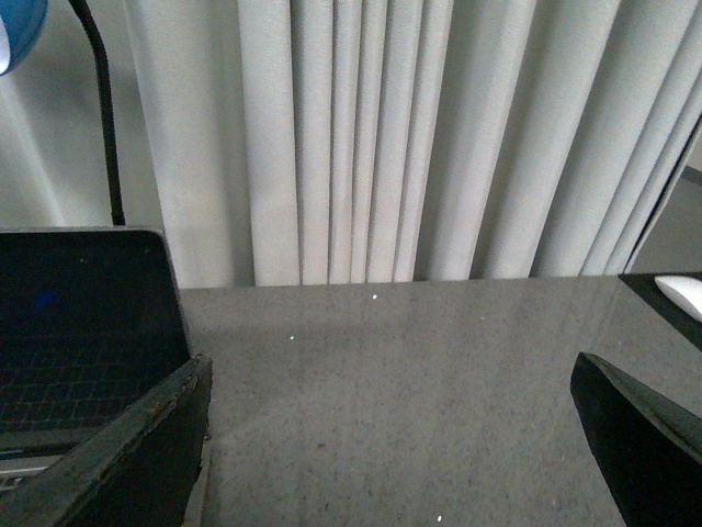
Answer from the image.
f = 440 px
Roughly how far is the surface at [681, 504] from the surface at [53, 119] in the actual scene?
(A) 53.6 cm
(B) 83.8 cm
(A) 53.6 cm
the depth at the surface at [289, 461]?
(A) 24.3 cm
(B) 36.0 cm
(B) 36.0 cm
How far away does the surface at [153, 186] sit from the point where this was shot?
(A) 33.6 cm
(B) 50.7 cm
(B) 50.7 cm
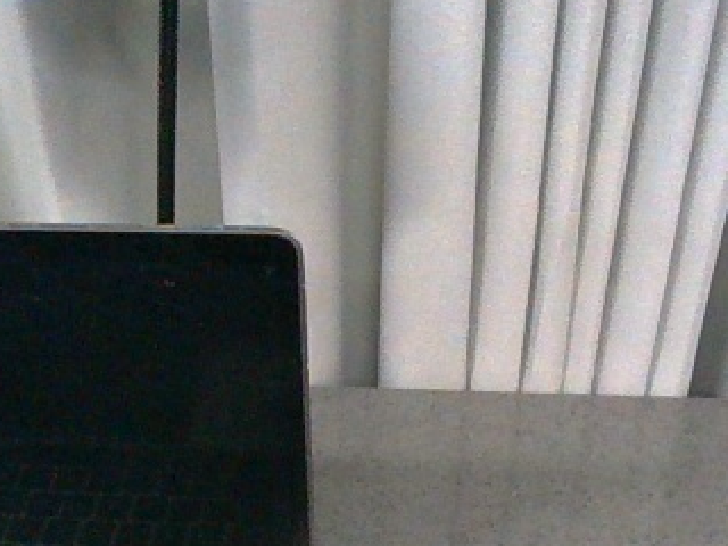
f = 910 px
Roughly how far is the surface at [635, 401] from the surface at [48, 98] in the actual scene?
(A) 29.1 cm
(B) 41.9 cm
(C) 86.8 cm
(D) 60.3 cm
(B) 41.9 cm
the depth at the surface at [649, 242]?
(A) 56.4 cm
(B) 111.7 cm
(A) 56.4 cm
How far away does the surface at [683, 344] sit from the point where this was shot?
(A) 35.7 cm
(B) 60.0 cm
(B) 60.0 cm
